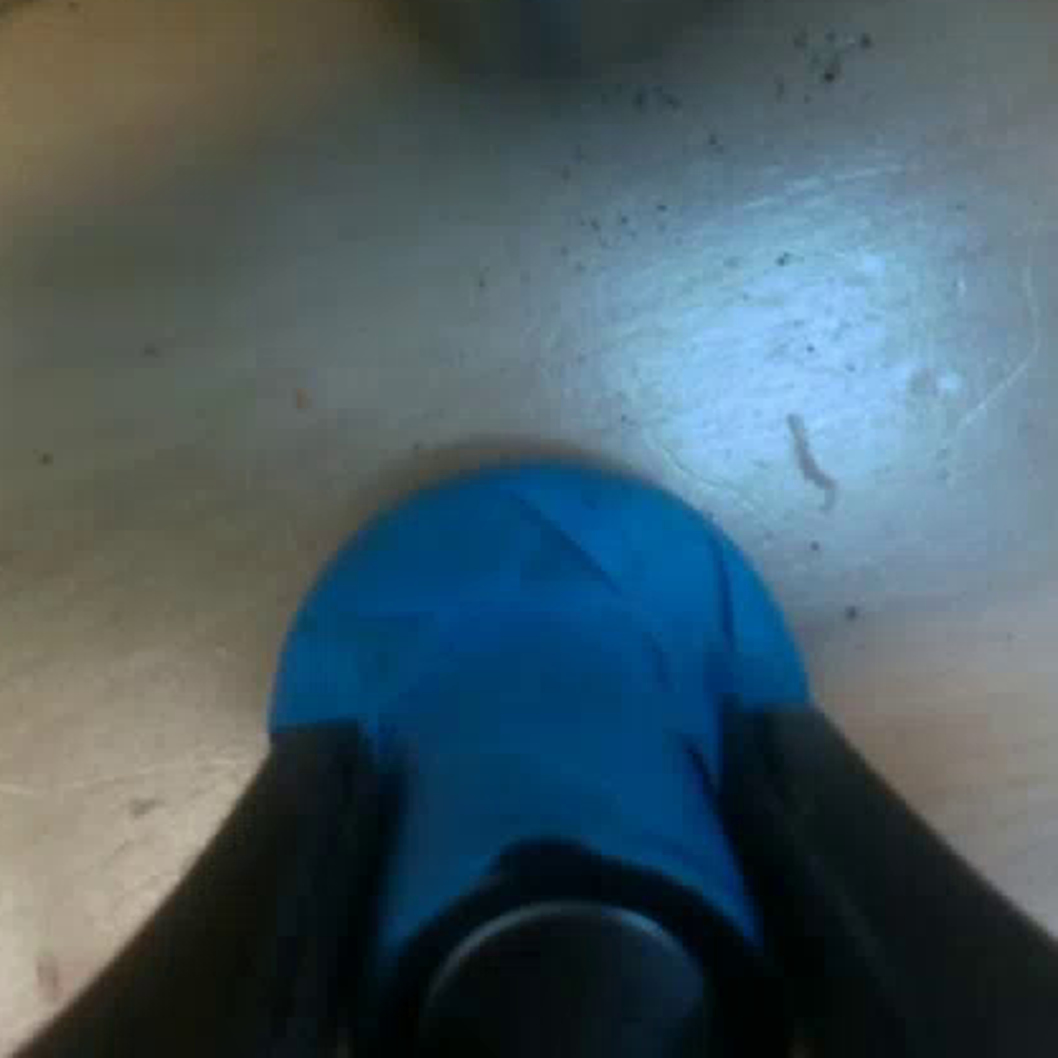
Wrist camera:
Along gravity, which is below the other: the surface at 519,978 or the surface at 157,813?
the surface at 157,813
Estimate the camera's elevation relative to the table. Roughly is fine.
6 in
